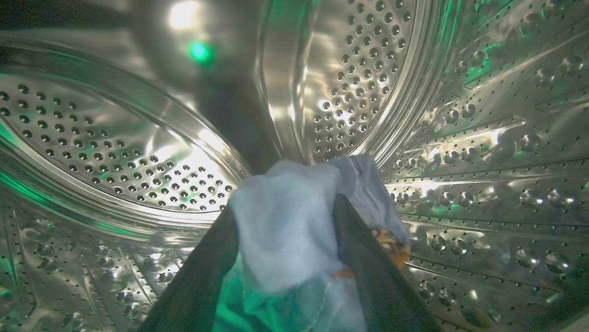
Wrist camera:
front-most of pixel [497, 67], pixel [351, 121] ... pixel [497, 67]
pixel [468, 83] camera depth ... 0.204 metres
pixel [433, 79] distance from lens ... 0.232 metres
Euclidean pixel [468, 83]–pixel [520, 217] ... 0.122 metres
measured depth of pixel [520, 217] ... 0.158 metres
